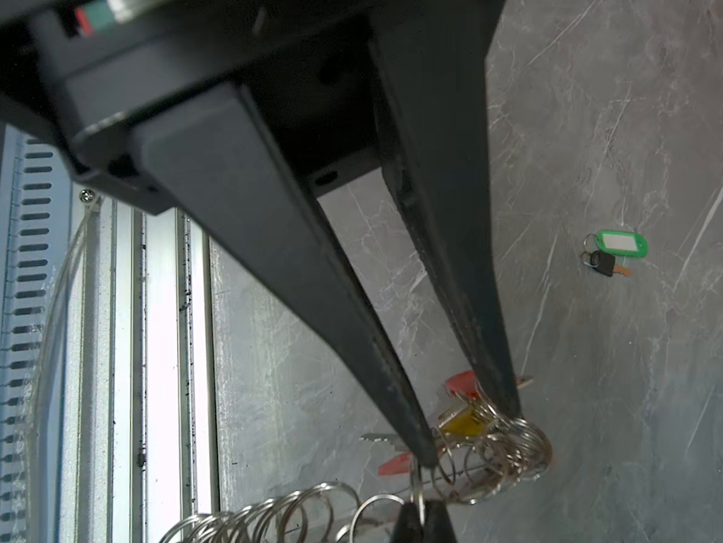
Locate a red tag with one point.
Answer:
(462, 383)

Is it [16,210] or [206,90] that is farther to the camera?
[16,210]

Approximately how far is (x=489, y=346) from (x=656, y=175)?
0.383 metres

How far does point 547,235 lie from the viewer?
33.3 cm

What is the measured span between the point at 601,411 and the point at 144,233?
14.62 inches

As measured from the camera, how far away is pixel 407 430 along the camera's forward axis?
3.33 inches

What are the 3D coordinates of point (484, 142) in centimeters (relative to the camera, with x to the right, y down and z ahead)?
(2.3, -2.3, 7.5)

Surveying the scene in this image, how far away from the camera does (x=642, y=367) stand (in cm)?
30.3

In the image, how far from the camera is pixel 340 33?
7.4 cm

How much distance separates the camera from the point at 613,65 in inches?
15.16

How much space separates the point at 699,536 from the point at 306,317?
37.5 centimetres

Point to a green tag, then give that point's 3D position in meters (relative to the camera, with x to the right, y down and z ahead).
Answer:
(617, 247), at (0.224, -0.020, 0.328)

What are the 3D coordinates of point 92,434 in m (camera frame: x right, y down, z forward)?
(-0.170, 0.099, 0.290)

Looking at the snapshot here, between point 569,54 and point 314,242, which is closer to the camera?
point 314,242

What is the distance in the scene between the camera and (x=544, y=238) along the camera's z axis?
0.333 meters

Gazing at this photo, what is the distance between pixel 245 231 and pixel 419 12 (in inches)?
1.80

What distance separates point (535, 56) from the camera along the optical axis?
15.14 inches

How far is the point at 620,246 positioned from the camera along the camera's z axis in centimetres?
32.9

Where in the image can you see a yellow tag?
(462, 423)

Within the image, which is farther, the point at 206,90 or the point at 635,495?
the point at 635,495
